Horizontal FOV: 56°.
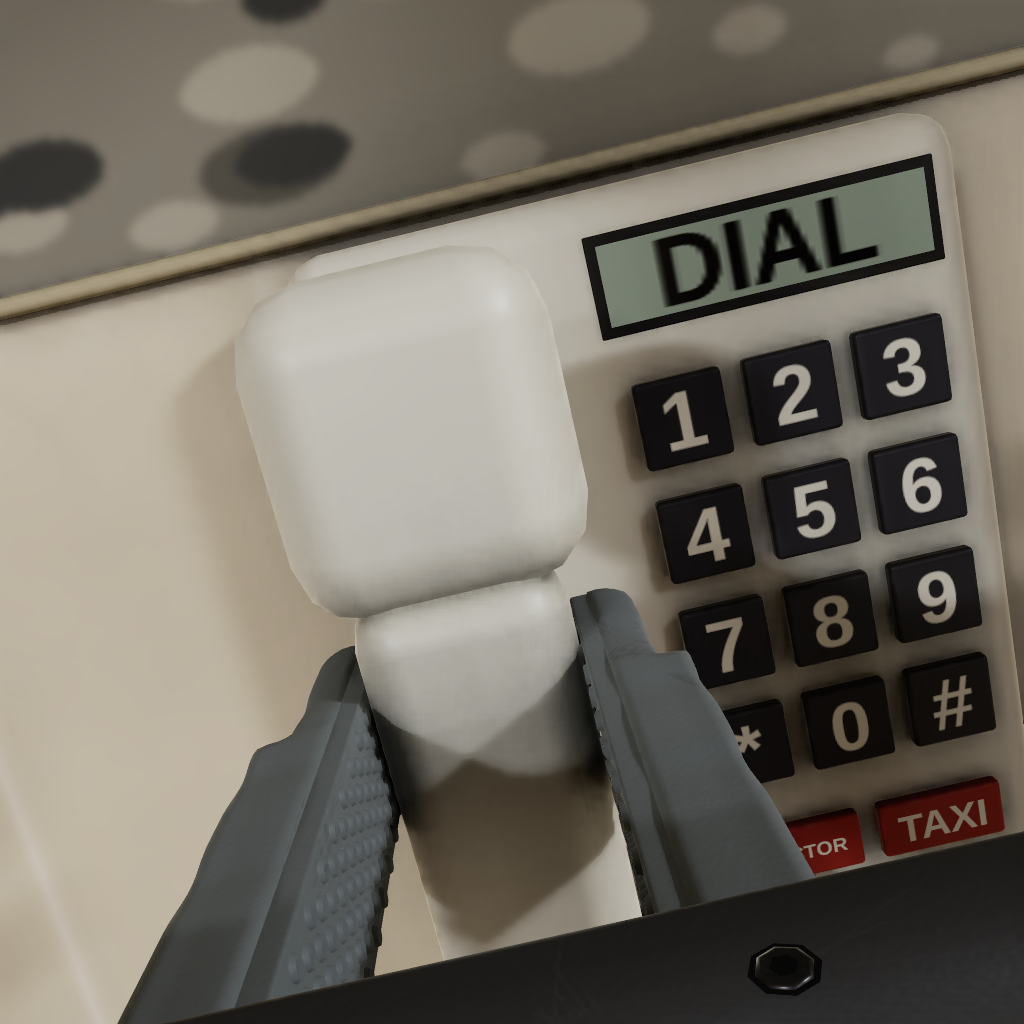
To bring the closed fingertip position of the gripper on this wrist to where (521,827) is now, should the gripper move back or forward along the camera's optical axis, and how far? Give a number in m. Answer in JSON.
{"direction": "back", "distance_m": 0.029}

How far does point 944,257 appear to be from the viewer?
0.261m

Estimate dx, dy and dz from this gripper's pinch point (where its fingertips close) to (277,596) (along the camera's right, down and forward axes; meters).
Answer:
(-0.074, -0.003, 0.136)

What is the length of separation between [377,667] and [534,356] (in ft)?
0.176

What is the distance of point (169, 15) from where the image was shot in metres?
0.276

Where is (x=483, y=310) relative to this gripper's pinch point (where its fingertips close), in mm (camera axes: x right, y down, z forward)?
(0, -60, -47)

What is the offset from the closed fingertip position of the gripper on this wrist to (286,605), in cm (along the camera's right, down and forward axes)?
(-7.1, 0.0, 13.7)

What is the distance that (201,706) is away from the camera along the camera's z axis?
327 millimetres

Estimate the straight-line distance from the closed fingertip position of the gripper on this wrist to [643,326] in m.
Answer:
0.122

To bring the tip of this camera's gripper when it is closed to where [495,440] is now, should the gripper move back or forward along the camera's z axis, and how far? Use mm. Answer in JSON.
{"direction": "back", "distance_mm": 44}

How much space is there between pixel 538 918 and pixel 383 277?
0.347ft

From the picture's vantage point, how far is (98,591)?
317 millimetres

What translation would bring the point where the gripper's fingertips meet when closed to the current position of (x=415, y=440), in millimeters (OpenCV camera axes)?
(-10, -42, -44)

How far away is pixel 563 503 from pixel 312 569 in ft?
0.129

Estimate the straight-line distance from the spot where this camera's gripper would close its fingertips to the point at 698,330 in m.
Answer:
0.128

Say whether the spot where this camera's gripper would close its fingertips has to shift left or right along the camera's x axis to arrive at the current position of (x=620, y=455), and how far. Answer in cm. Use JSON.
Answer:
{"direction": "right", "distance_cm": 3.5}

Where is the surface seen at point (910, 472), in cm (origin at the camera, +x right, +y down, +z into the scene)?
(11.2, -1.1, 26.9)

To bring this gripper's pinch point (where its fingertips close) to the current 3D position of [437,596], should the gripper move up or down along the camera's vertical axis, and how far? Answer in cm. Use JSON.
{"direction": "up", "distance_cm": 1.8}

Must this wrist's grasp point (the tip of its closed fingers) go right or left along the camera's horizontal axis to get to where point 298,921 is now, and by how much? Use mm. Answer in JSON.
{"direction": "left", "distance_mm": 18}

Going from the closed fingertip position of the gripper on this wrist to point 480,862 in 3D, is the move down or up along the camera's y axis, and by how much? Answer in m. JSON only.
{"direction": "down", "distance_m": 0.026}
